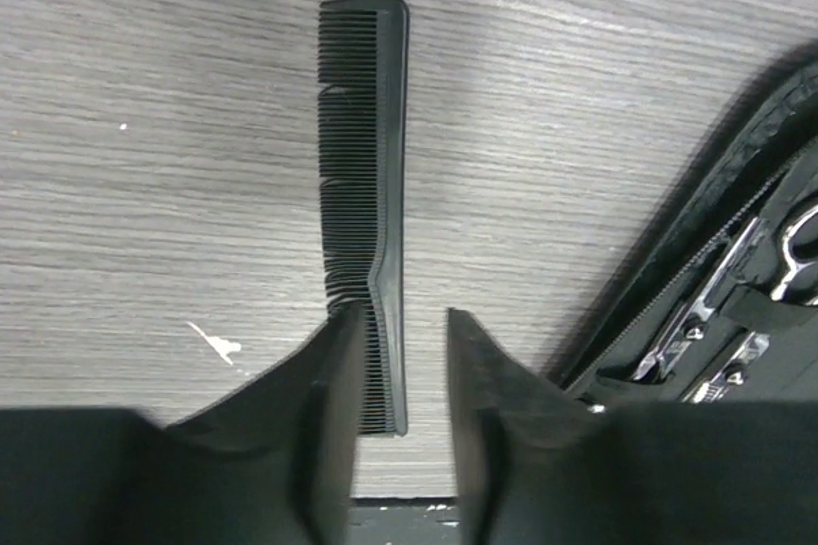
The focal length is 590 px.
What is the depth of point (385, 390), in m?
0.222
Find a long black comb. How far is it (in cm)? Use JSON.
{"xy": [363, 31], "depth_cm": 14.0}
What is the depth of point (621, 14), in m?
0.145
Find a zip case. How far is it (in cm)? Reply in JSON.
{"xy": [803, 294], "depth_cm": 20.9}
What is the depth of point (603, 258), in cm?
19.6
